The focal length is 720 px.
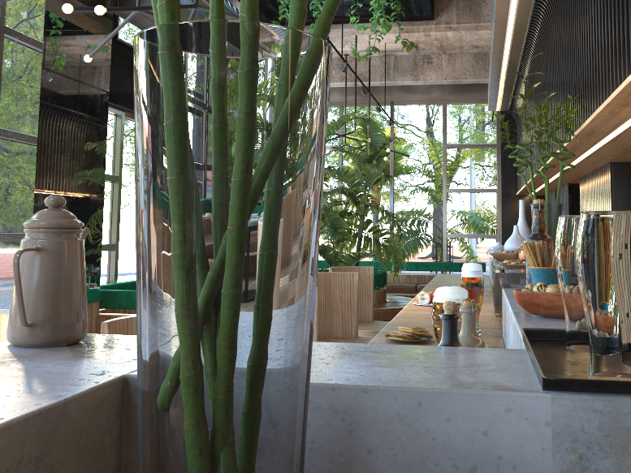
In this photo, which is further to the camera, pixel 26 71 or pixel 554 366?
pixel 26 71

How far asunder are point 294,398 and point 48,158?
5.45 meters

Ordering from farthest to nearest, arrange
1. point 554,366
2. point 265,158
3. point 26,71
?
point 26,71, point 554,366, point 265,158

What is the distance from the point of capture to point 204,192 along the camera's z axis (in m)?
0.65

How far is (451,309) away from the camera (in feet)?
3.98

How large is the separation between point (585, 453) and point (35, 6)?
571cm

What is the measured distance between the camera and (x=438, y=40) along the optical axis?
11.3m

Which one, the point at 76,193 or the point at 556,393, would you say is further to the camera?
the point at 76,193

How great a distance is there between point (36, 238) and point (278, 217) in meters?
0.63

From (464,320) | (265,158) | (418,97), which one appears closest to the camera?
(265,158)

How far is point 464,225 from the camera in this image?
1291 centimetres

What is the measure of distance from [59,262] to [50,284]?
35 mm

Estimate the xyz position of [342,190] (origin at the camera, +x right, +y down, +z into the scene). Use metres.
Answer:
(0.35, -0.60, 9.31)

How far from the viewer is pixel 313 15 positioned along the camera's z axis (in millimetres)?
8543

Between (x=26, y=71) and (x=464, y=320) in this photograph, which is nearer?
(x=464, y=320)

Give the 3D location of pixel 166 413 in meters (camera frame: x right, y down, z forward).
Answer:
(-0.13, 0.16, 0.67)

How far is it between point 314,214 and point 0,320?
546 centimetres

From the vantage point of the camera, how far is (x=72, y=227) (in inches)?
46.0

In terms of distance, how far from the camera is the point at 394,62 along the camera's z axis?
12290mm

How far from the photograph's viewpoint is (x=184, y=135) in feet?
2.12

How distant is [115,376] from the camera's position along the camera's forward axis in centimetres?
92

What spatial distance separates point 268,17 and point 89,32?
10.4ft

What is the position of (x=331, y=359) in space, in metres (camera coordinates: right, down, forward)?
(0.02, 0.17, 1.04)
